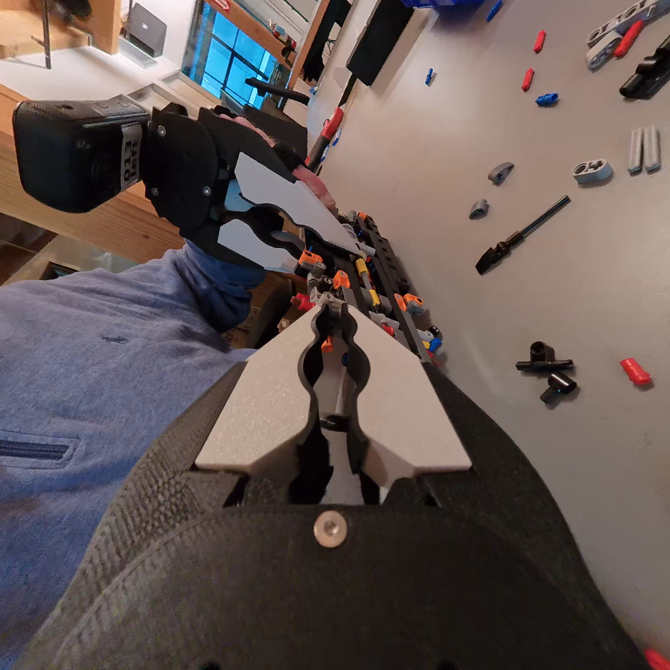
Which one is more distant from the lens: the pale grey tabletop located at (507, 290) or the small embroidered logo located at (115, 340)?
The small embroidered logo
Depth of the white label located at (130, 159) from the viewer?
Roughly 17.9 centimetres
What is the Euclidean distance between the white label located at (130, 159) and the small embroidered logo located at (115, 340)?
Roughly 18.3 centimetres
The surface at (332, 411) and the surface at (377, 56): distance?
Roughly 66.1 centimetres
